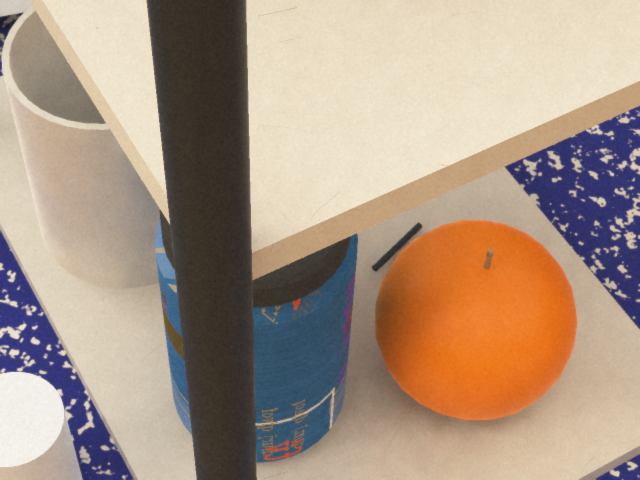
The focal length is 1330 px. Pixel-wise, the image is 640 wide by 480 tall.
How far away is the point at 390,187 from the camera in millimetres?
302

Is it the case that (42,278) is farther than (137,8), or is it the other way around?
(42,278)

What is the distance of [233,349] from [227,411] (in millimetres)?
28

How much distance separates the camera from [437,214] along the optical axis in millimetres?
627

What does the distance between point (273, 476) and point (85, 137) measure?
157 mm

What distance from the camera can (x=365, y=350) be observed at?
1.909 ft

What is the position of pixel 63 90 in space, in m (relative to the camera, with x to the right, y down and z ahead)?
(-0.114, -0.066, 0.592)

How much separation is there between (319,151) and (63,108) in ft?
1.037

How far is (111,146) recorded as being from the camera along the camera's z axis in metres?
0.518

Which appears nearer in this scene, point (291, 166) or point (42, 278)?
point (291, 166)

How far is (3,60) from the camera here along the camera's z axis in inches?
20.81

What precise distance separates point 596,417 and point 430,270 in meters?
0.107

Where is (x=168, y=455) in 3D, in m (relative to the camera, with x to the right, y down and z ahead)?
(-0.062, 0.089, 0.550)

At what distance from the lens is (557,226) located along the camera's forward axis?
0.638m

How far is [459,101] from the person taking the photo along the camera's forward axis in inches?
12.52

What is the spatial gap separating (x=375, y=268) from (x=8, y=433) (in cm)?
19.3

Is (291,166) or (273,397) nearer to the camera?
(291,166)

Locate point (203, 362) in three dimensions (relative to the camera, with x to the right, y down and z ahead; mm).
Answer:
(-27, 28, 304)

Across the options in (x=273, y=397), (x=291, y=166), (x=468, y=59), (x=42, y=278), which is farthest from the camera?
(x=42, y=278)

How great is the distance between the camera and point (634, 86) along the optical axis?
1.064 feet

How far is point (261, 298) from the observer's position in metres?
0.450

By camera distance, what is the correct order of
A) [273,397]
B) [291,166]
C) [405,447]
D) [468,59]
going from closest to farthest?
[291,166] → [468,59] → [273,397] → [405,447]

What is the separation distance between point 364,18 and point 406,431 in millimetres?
265
